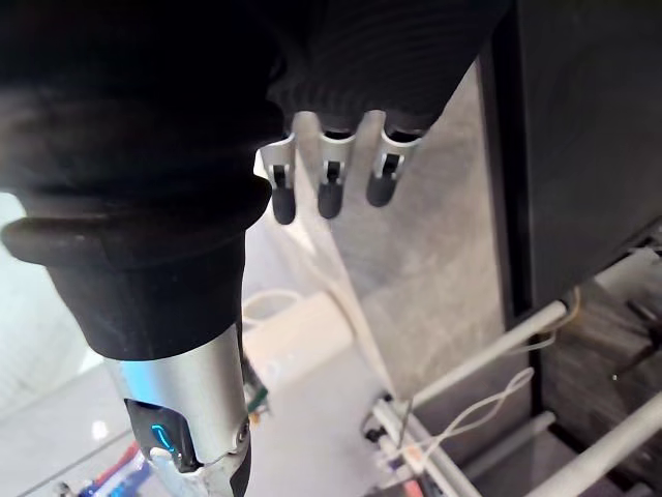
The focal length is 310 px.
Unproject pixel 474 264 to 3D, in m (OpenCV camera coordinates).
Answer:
(0.137, 0.007, 0.277)

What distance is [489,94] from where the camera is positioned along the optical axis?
0.714 ft

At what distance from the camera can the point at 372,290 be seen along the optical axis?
250mm

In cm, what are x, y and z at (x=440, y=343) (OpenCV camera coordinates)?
(11.7, 8.3, 30.2)

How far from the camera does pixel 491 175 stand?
0.805 ft

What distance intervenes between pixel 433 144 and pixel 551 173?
0.130m

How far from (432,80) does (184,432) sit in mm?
106

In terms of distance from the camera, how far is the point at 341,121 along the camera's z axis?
0.362 feet

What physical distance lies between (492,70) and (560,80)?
0.068 meters

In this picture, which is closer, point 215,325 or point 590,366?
point 215,325

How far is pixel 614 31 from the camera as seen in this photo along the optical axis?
236 millimetres

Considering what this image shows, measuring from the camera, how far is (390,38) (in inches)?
2.57

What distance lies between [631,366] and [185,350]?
1.265 metres

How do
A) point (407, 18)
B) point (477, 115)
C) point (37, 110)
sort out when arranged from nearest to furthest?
point (37, 110) < point (407, 18) < point (477, 115)

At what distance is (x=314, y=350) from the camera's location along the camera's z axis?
1.140 ft

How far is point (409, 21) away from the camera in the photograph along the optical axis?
6.3 cm

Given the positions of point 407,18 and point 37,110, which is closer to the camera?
point 37,110

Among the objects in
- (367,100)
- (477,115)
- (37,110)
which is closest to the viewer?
(37,110)

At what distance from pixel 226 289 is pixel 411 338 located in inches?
9.89

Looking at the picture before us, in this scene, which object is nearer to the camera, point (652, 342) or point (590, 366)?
point (652, 342)

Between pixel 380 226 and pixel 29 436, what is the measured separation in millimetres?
936

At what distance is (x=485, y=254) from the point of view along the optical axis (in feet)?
0.908

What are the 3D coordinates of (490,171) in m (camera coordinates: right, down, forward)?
(0.133, -0.067, 0.243)
